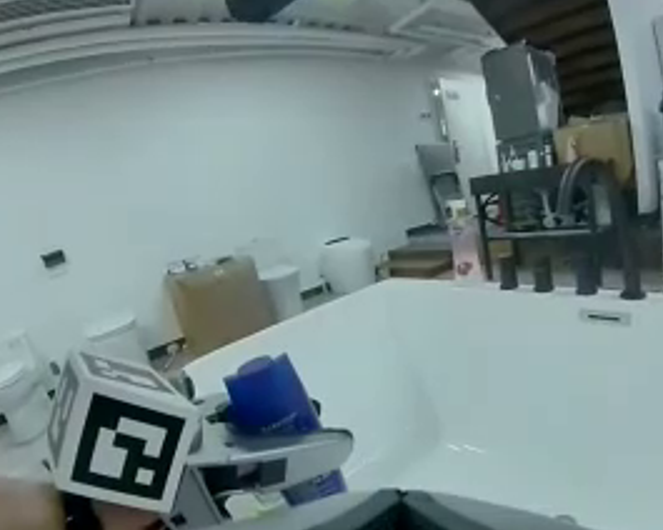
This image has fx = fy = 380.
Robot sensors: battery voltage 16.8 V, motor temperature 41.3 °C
Q1. Which is nearest the camera out of the point at (x=168, y=218) and the bottle seen at (x=261, y=396)?
A1. bottle seen at (x=261, y=396)

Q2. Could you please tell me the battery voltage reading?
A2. The battery voltage is 16.8 V.

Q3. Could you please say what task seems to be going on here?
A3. Possibly handling a blue object by a bathtub

Q4. Compared with the point at (x=554, y=141), is the point at (x=449, y=193) closer to the camera?
A4. nope

Q5. Please tell me the depth of the point at (x=98, y=143) as seen from the camera. (in meters) Leave out the unit.
A5. 2.99

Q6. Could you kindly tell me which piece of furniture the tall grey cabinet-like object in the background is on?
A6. The dark table or stand

Q7. distance from the point at (x=318, y=318) to the bottle seen at (x=261, y=396), in meters? Leave out the unit.
A7. 0.83

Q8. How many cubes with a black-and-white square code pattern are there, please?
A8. One

